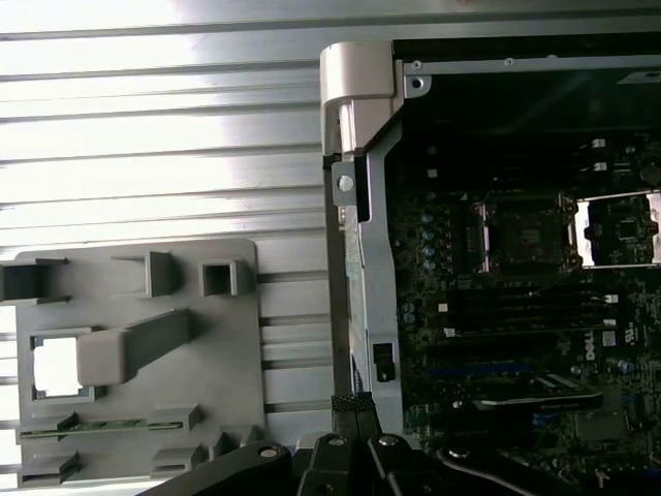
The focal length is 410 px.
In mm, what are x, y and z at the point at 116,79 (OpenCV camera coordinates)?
(-200, -163, 382)

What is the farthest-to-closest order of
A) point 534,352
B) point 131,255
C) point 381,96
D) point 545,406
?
point 534,352, point 131,255, point 545,406, point 381,96

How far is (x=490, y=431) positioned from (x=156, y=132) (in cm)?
40.5

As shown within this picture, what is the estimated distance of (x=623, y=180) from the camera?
367mm

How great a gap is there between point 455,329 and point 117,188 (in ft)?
1.088

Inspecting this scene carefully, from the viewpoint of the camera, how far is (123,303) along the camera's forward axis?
370 mm

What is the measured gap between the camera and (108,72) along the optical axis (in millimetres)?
382

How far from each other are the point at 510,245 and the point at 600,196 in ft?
0.312

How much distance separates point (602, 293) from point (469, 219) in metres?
0.134

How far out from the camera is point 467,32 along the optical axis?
390 mm

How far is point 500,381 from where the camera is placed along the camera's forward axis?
1.062 feet

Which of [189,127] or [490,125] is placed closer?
[490,125]

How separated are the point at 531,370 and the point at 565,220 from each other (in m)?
0.135

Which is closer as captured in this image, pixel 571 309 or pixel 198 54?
pixel 571 309

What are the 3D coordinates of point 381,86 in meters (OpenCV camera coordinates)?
(0.028, -0.086, 0.213)

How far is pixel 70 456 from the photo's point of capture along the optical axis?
36.1 centimetres

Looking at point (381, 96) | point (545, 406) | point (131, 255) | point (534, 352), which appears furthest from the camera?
point (534, 352)

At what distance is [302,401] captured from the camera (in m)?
0.375

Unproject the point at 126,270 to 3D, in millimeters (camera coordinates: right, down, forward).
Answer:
(-184, 16, 371)

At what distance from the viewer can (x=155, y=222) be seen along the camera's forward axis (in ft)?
1.242

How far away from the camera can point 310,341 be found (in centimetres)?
37.8

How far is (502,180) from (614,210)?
0.107m

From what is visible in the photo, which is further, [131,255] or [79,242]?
[79,242]
